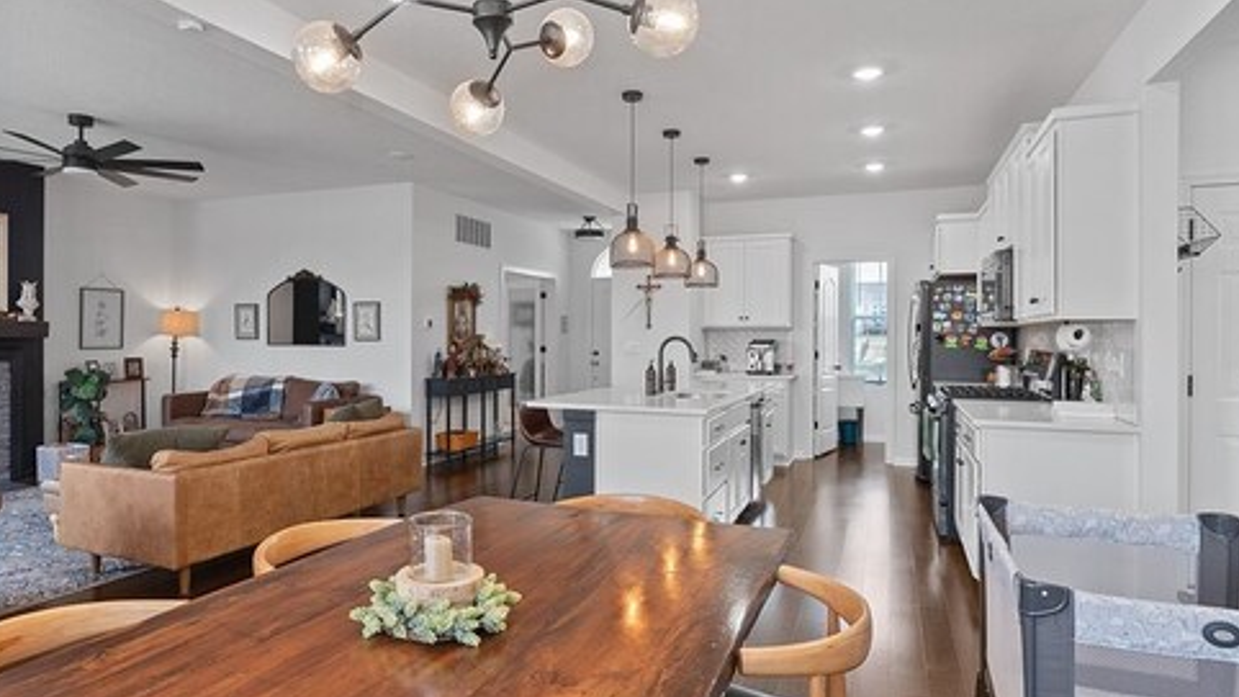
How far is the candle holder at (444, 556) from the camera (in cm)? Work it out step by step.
Opposite edges: (442, 509), (442, 602)
Actual size ≈ 18.3 cm
Size in the image = 602 - 509 = 93 px
Focal length ≈ 770 px
Depth = focal length × actual size / size in the image = 770 × 18.3 / 93 = 151.5 cm
